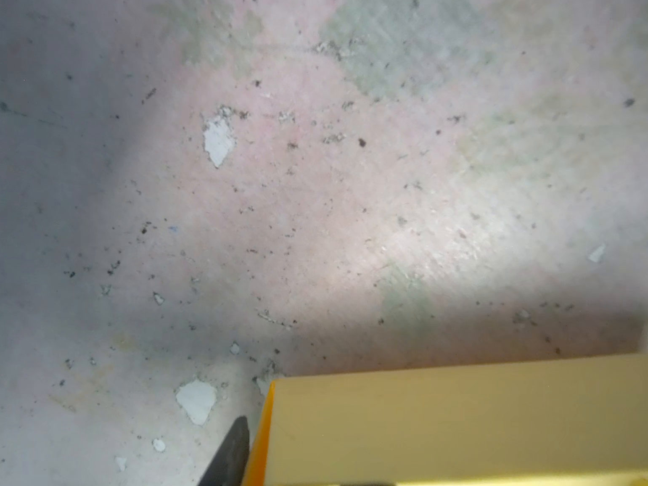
**Give the depth of the spot at pixel 408,192 relative to the camera.
[A] 5.8 cm [B] 10.3 cm**
B

**Find the real distance, not the image one, between the spot at pixel 355,231 and the spot at pixel 169,126.
[A] 4.2 cm [B] 7.2 cm**
B

**If I'm looking through this camera, how far away is the spot at pixel 242,204?
[A] 10.0 cm [B] 5.9 cm [C] 3.4 cm [D] 2.0 cm**
A

**How far off is the spot at pixel 408,192 from the spot at pixel 512,81?
[A] 4.2 cm [B] 11.8 cm [C] 2.5 cm [D] 7.0 cm**
A

**please estimate depth for the spot at pixel 355,231
[A] 10.4 cm [B] 5.1 cm**
A

